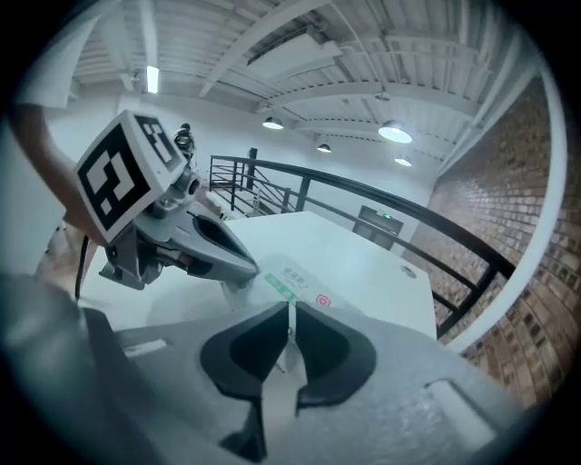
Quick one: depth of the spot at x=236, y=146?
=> roughly 4015 mm
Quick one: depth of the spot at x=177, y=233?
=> roughly 105 mm
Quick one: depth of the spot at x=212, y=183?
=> roughly 3066 mm
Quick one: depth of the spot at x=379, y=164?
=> roughly 4596 mm
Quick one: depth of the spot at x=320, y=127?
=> roughly 4336 mm
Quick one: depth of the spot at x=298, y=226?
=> roughly 498 mm
